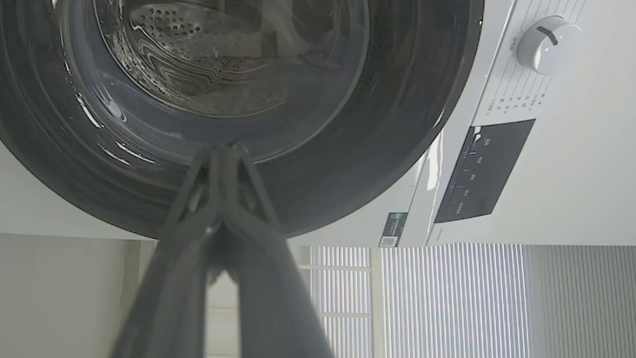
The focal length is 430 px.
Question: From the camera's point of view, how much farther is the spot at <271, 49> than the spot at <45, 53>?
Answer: The spot at <271, 49> sits 90 mm further back.

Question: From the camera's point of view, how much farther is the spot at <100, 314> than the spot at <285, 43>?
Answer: The spot at <100, 314> sits 987 mm further back.

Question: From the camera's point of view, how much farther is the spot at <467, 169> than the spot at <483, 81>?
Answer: The spot at <467, 169> sits 85 mm further back.

